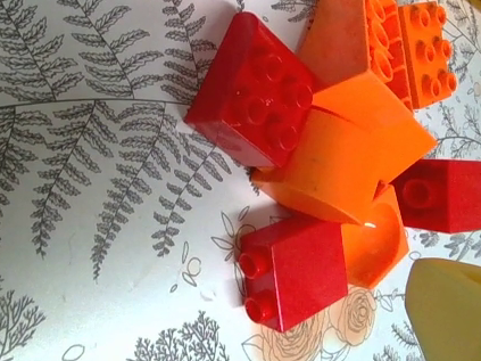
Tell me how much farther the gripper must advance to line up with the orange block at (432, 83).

Approximately 11.9 cm.

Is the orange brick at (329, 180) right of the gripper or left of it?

Pretty sure it's right.

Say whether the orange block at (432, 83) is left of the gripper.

No.

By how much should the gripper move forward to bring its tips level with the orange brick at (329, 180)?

Approx. 5.7 cm.

